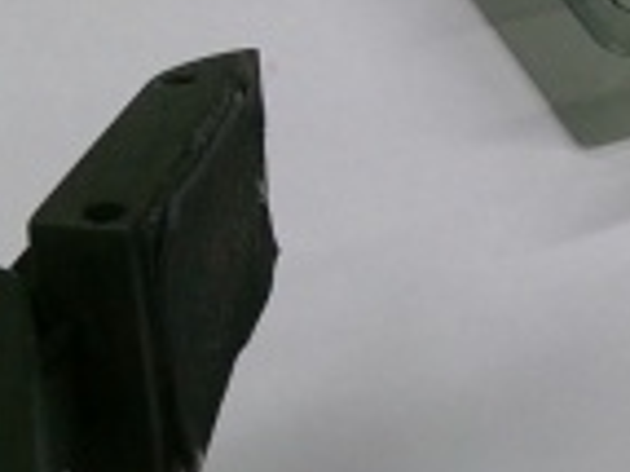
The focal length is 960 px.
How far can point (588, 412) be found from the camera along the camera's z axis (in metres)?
0.173

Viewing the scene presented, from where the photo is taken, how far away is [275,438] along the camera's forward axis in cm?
17.0

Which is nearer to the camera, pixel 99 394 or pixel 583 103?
pixel 99 394

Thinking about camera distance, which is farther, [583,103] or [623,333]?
[583,103]

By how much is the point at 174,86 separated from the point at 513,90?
0.457ft

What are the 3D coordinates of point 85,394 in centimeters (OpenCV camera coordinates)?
(-1.8, 1.2, 8.3)

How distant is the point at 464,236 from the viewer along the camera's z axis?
196 mm

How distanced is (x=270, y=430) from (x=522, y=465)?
43 mm

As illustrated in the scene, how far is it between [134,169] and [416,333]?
10.7 cm

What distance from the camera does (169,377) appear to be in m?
0.082

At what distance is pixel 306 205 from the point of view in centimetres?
20.0

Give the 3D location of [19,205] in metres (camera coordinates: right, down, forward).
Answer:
(-0.057, -0.007, 0.199)

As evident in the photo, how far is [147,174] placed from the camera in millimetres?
83

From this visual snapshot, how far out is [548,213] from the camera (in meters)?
0.200

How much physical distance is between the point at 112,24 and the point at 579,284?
124mm

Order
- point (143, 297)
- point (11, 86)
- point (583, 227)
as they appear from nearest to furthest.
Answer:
point (143, 297) → point (583, 227) → point (11, 86)

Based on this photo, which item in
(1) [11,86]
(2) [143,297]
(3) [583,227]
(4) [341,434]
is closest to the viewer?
(2) [143,297]

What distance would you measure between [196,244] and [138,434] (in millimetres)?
16

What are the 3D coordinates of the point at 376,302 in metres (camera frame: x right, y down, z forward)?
(0.012, 0.012, 0.187)

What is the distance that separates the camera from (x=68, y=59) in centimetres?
22.5

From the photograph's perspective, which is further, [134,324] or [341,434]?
[341,434]

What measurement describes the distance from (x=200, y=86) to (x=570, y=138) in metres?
0.134

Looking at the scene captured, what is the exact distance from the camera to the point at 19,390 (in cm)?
6.9
